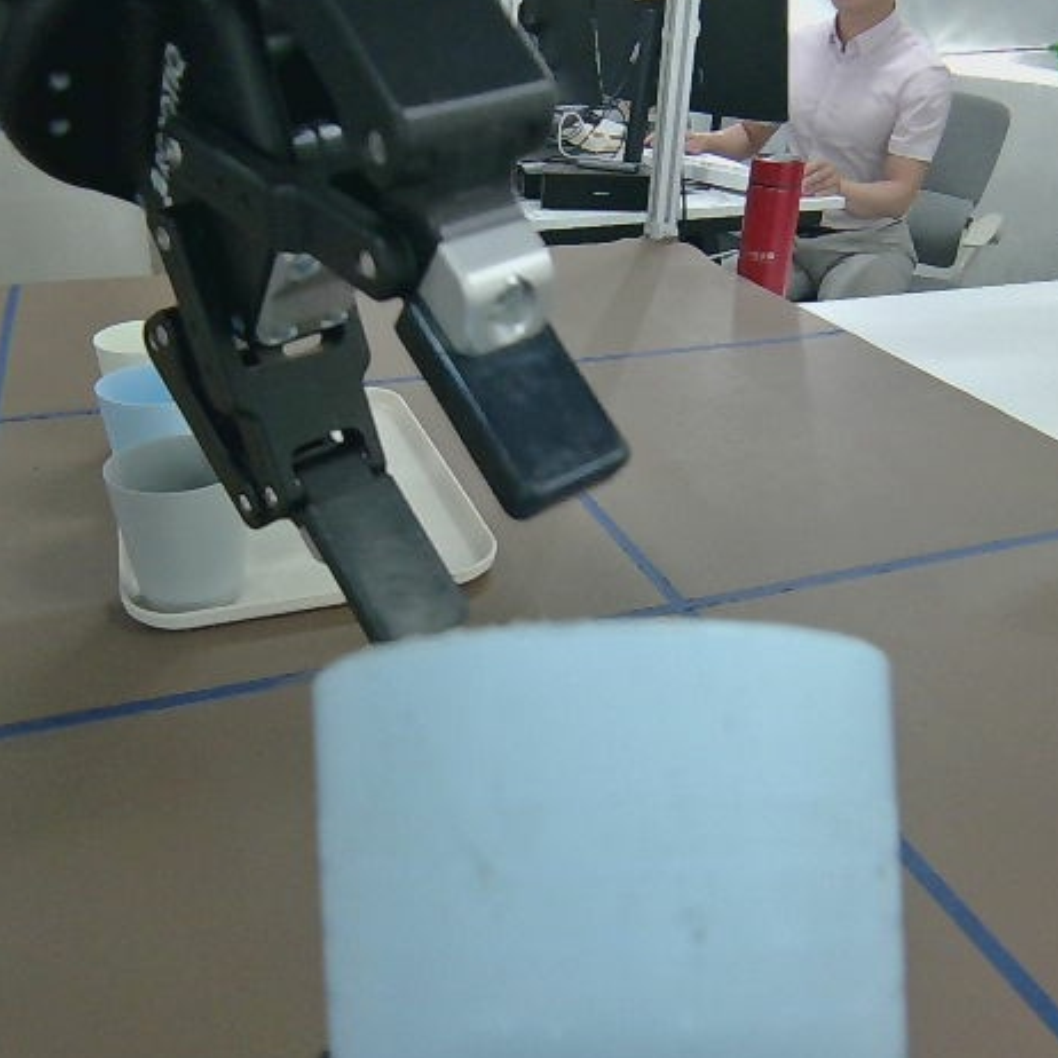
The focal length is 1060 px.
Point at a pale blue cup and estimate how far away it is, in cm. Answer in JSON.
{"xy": [608, 841], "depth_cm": 9.7}
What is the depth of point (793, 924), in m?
0.099
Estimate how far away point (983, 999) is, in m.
0.389
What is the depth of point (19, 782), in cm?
48.0
